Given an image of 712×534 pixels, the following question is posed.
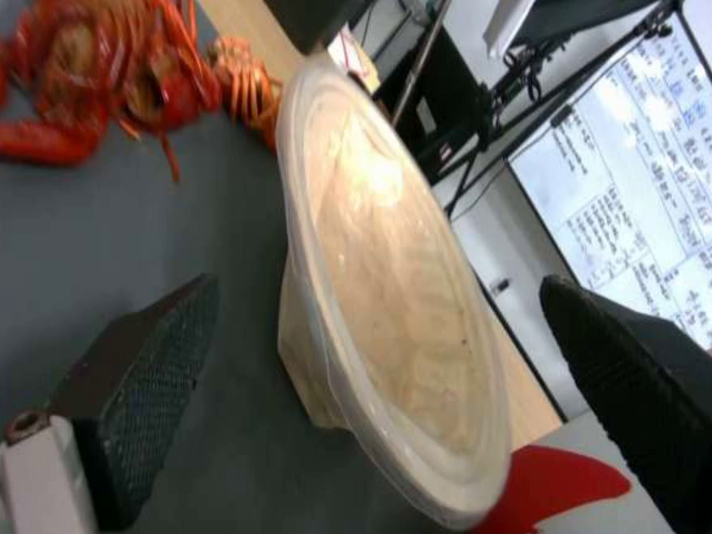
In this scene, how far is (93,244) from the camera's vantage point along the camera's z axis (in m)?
0.145

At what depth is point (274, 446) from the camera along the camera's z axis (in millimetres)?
170

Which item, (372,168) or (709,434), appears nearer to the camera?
(709,434)

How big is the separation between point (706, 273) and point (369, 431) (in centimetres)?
275.0

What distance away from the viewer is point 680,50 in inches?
73.62

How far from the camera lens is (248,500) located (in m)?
0.149

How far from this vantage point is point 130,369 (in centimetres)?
7.7

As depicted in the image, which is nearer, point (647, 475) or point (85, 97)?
point (647, 475)

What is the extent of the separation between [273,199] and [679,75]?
7.813 feet

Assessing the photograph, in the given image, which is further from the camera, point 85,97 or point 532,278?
point 532,278

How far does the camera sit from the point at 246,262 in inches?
8.24

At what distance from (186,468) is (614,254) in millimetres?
2569

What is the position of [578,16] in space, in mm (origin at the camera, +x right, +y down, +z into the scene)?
(536, -452, 949)

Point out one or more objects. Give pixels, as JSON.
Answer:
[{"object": "bowl", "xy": [386, 299]}]

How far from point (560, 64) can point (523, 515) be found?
221.9 cm

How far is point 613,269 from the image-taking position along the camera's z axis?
224.7 centimetres

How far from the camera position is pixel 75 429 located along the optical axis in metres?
0.068

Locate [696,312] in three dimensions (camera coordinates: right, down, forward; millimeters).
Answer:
(1893, 192, 2218)
